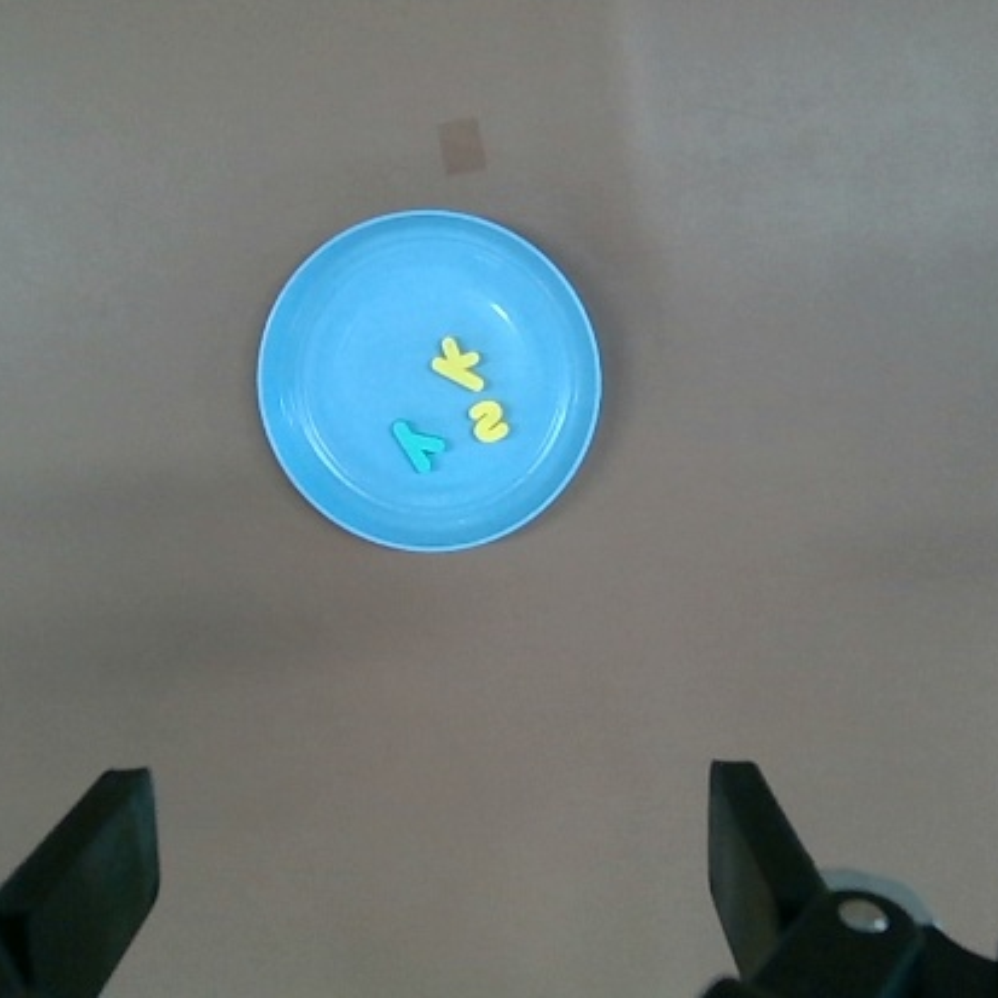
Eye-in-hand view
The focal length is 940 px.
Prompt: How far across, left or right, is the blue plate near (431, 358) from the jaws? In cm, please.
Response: Looks like 2.9 centimeters to the left.

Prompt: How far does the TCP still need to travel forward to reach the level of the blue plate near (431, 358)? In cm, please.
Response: Something like 39.9 centimeters.

